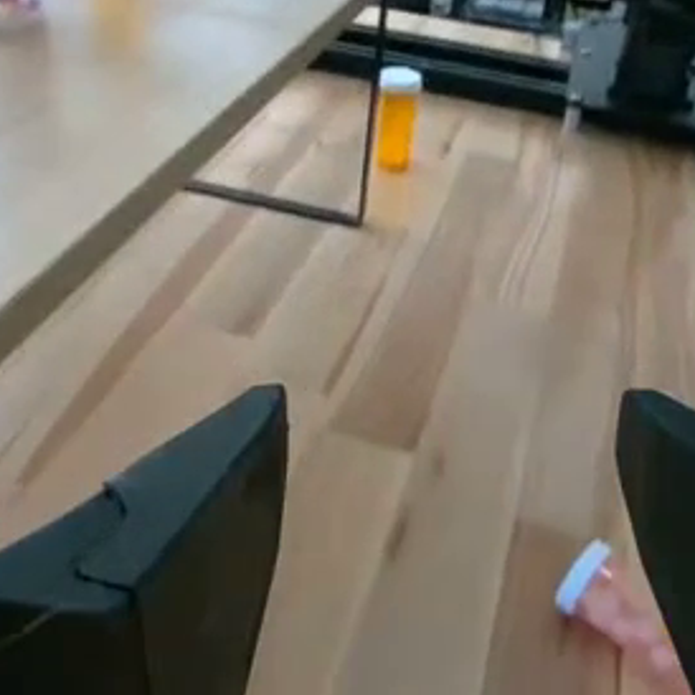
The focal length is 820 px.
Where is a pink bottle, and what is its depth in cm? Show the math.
Location: (594, 597)
Opposite edges: (574, 564), (654, 678)
Span in pixels = sqrt((654 - 574)**2 + (678 - 564)**2) = 139 px
True span ~ 4.4 cm
Distance from the camera = focal length * true span / span in pixels = 820 * 4.4 / 139 = 26.0 cm
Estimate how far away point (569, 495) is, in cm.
33.3
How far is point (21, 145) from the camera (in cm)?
22.8
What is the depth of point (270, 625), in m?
0.275
